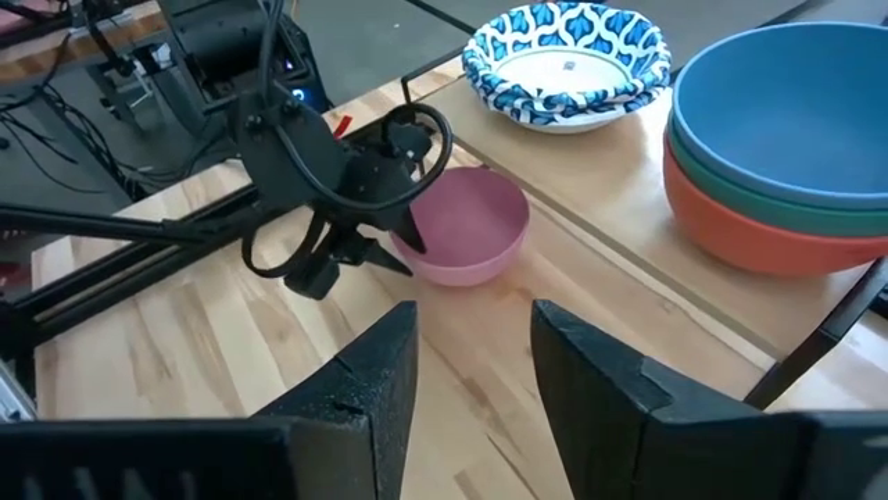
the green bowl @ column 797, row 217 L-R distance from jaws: Right 17.0 cm.
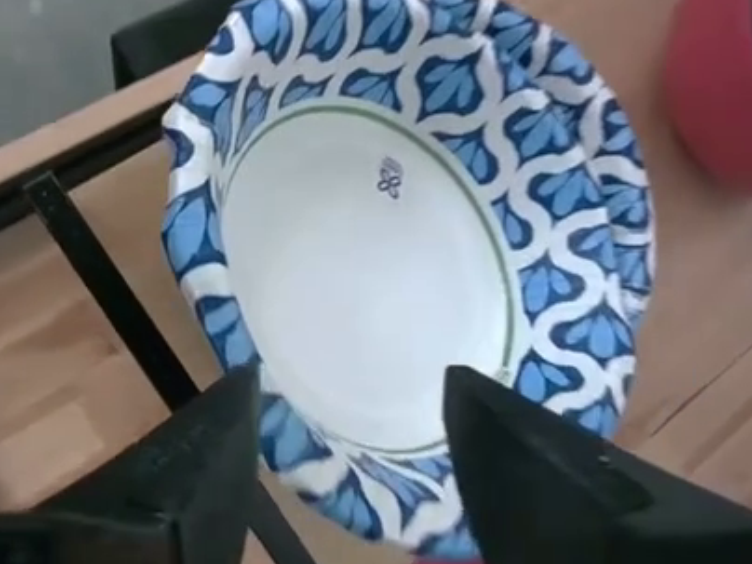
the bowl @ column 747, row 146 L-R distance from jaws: Right 17.2 cm.
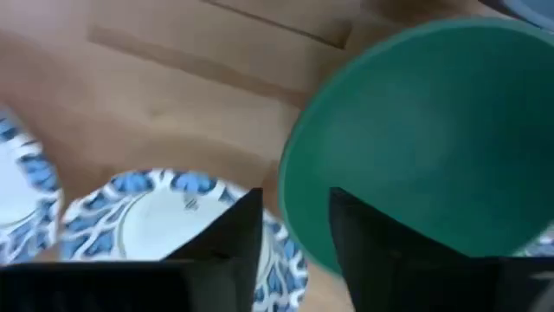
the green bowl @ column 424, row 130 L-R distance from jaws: Right 8.5 cm.
